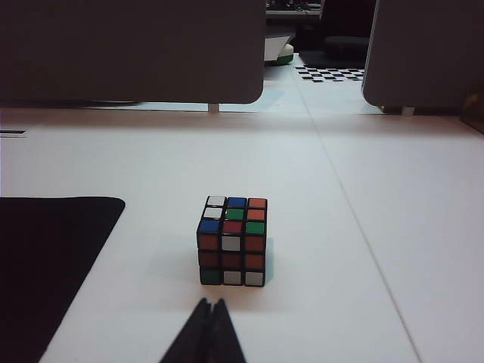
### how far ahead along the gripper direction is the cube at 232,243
15.0 cm

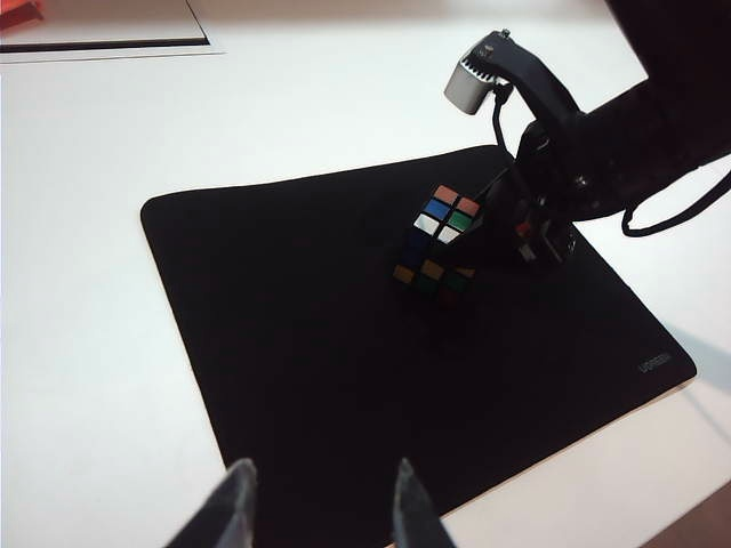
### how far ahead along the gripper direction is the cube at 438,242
26.5 cm

